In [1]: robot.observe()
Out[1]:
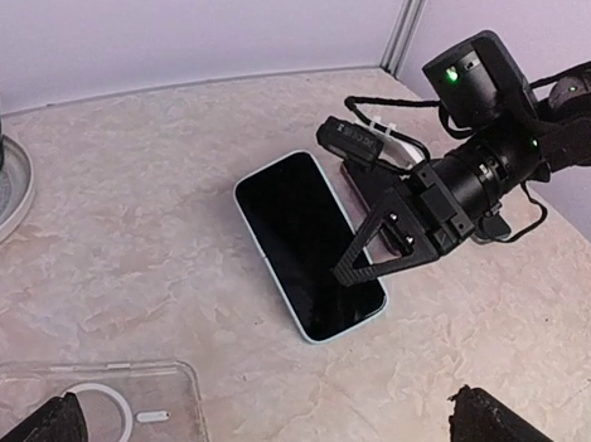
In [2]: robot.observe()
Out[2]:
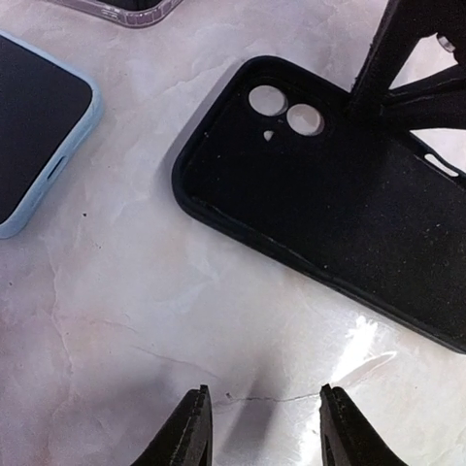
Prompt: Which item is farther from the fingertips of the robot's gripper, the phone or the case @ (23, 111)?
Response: The phone.

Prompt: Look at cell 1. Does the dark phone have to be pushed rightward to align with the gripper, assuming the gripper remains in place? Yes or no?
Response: No.

